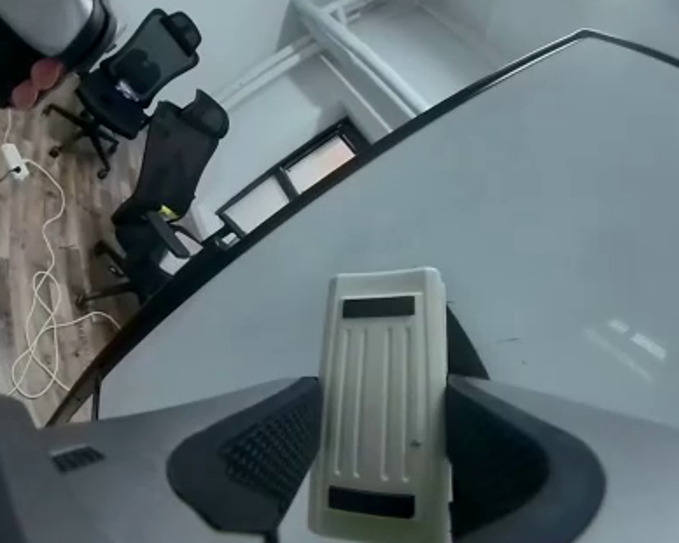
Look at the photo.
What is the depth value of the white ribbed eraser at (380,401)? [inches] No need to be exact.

4 in

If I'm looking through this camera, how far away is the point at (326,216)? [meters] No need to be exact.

0.25 m

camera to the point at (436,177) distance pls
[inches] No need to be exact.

8 in

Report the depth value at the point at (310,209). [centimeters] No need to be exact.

26 cm

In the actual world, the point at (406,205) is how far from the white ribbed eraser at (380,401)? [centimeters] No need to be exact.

16 cm

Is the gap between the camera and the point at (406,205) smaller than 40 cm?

Yep

